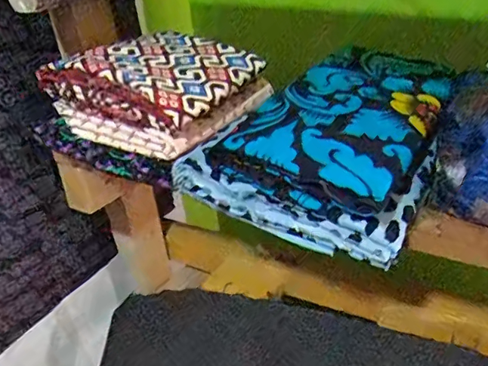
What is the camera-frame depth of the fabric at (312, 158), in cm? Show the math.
Edge pixels: (178, 160), (411, 222)
Real size parallel to the image plane ≈ 22.9 cm
Size in pixels = sqrt((411 - 178)^2 + (222 - 160)^2) = 241 px
Focal length ≈ 500 px
Depth = focal length * real size / size in pixels = 500 * 22.9 / 241 = 47.5 cm
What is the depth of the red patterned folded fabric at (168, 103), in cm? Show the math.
Edge pixels: (56, 111), (266, 63)
Real size parallel to the image plane ≈ 22.2 cm
Size in pixels = sqrt((266 - 56)^2 + (111 - 63)^2) = 215 px
Depth = focal length * real size / size in pixels = 500 * 22.2 / 215 = 51.6 cm
